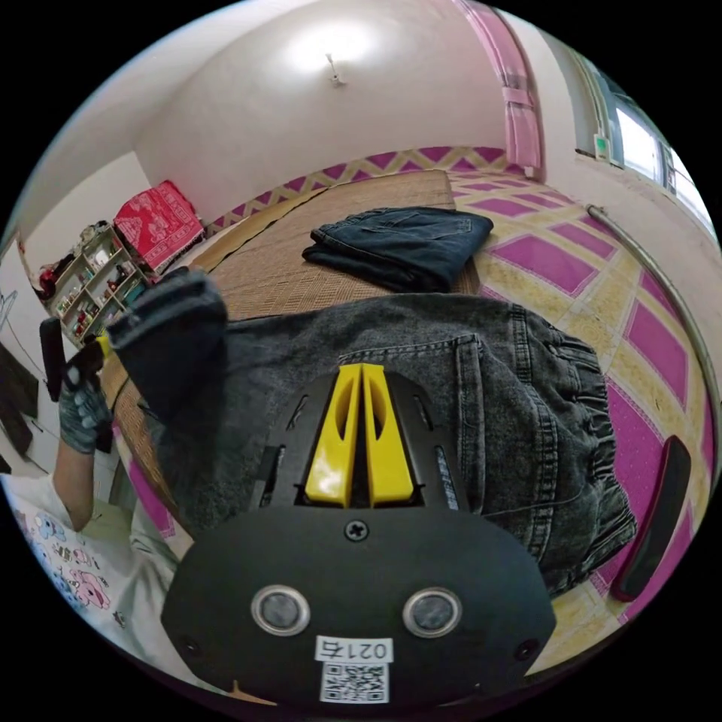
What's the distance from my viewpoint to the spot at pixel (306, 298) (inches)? 15.5 inches or so.
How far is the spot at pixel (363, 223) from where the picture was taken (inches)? About 17.9 inches from the camera.
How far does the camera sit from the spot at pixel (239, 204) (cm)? The spot at pixel (239, 204) sits about 174.3 centimetres away.
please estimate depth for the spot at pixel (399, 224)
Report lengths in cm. 42.3 centimetres, roughly.
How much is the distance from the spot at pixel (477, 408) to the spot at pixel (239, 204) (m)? It's about 2.851 metres.
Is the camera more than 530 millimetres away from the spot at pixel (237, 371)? no
